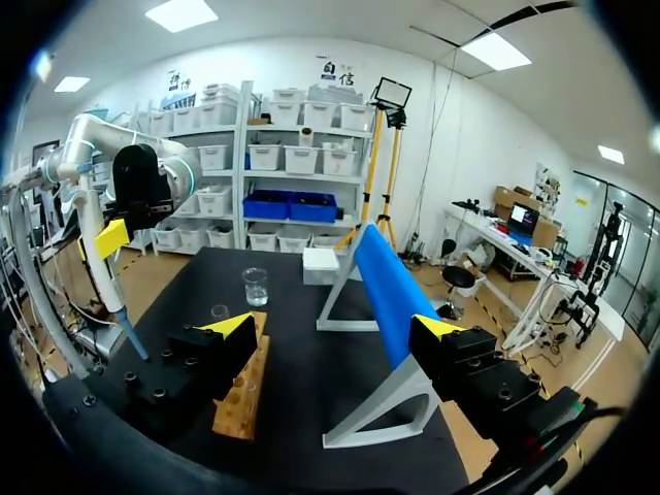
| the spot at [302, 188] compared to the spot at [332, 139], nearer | The spot at [332, 139] |
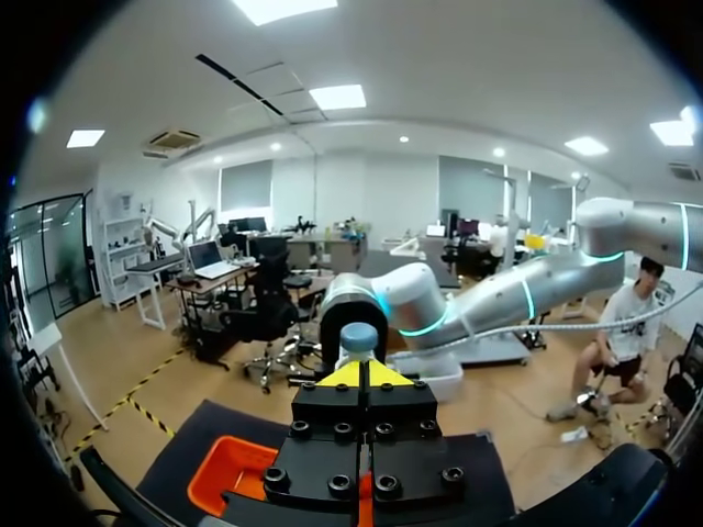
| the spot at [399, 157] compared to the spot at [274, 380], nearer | The spot at [274, 380] |
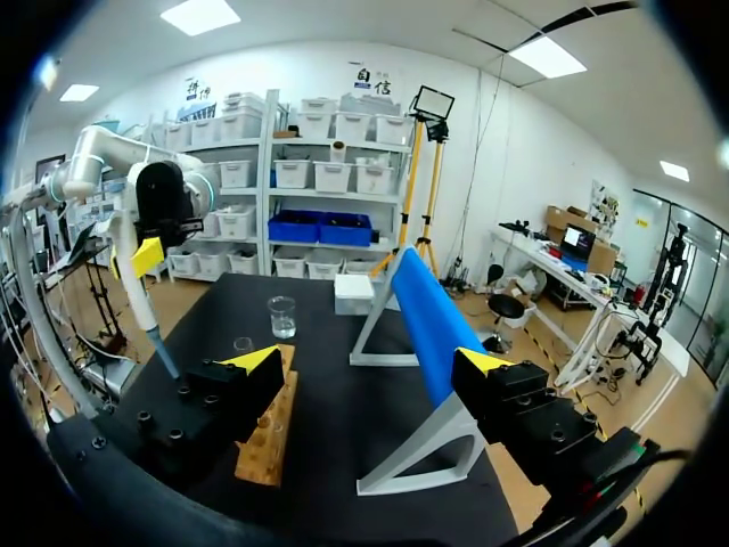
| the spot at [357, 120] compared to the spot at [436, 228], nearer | The spot at [357, 120] |
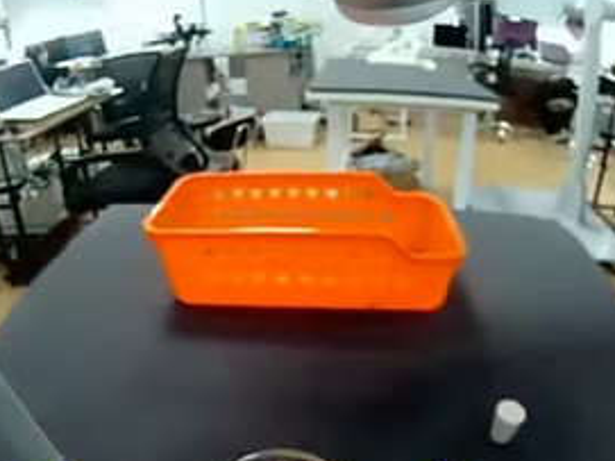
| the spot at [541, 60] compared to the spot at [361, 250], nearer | The spot at [361, 250] |
